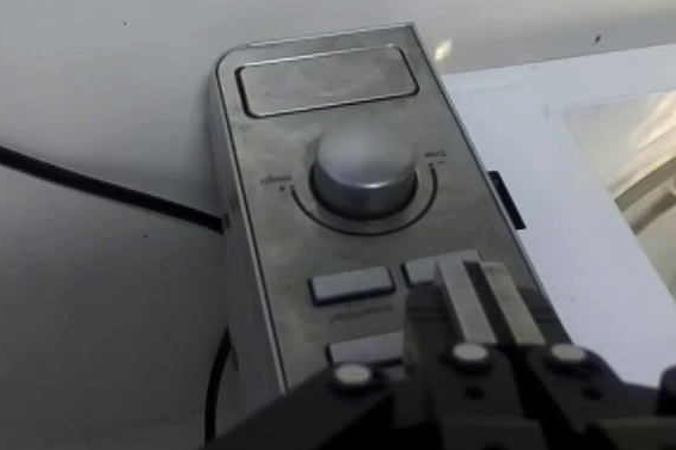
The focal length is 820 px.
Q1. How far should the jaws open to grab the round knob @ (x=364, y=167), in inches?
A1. 1.2in wide.

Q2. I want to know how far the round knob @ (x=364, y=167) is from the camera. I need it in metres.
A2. I'd estimate 0.242m.

